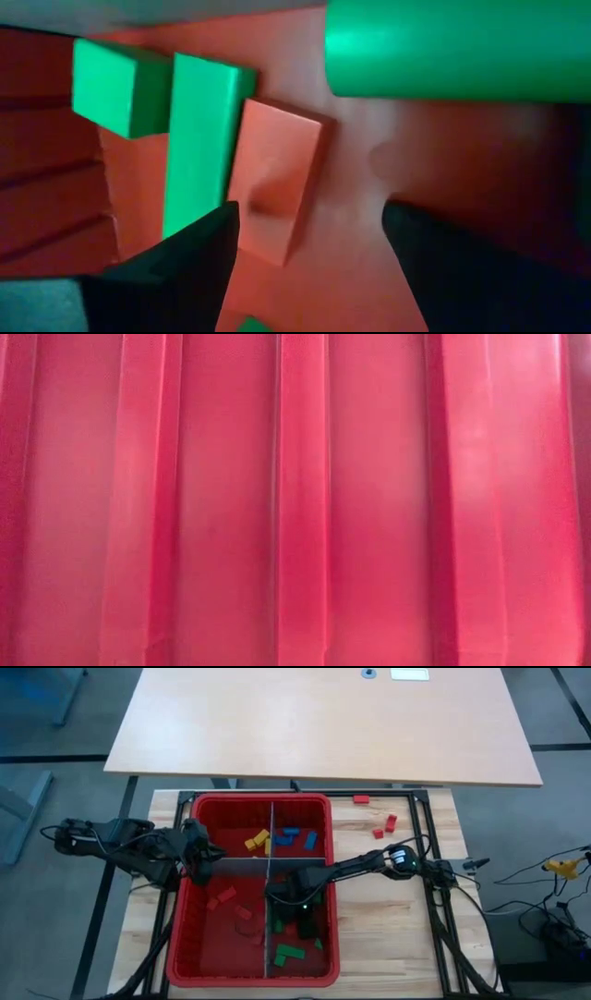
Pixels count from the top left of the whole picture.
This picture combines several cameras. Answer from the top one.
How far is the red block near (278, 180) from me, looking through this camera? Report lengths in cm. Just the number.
10.9
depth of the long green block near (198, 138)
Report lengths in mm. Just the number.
117
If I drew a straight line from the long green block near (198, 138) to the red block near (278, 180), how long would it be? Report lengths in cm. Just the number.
3.6
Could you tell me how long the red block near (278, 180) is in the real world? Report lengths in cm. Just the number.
6.0
